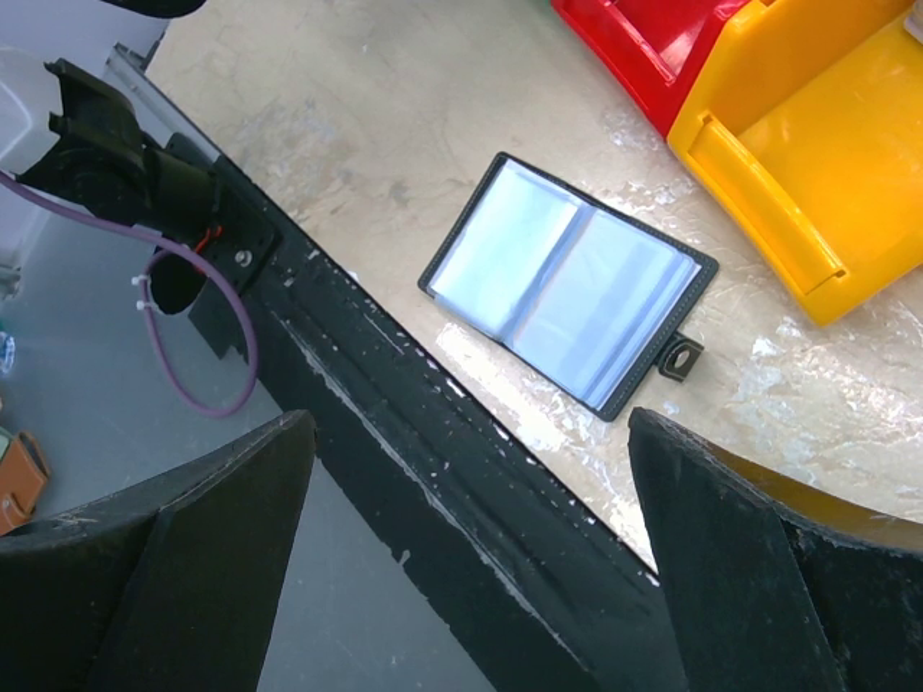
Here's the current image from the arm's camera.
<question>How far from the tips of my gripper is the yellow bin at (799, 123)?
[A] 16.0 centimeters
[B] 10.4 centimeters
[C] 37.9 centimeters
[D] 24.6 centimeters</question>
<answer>D</answer>
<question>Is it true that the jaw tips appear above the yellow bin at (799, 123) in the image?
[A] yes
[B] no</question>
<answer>B</answer>
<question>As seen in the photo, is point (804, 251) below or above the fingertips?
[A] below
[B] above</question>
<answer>B</answer>
